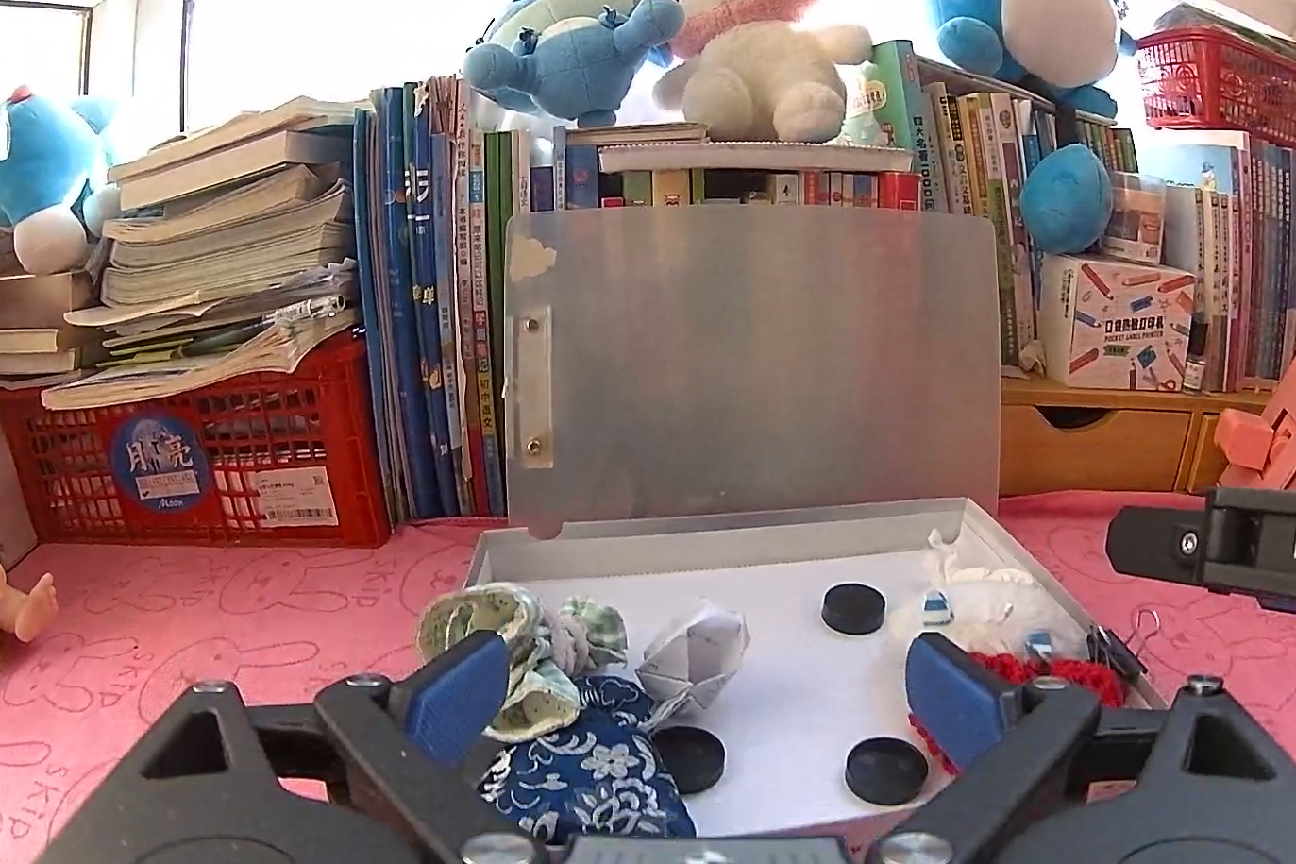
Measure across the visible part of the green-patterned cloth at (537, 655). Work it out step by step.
Actual size ≈ 5.9 cm
Opposite edges: (477, 587), (581, 705)
Size in pixels = √((581 - 477)² + (705 - 587)²) = 157 px
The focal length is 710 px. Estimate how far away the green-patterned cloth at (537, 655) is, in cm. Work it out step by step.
Depth = focal length × actual size / size in pixels = 710 × 5.9 / 157 = 26.7 cm
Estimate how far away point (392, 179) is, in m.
0.376
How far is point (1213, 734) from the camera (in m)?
0.077
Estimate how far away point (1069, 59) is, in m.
0.441
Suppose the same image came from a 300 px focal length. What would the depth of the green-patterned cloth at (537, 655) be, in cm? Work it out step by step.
Depth = focal length × actual size / size in pixels = 300 × 5.9 / 157 = 11.3 cm
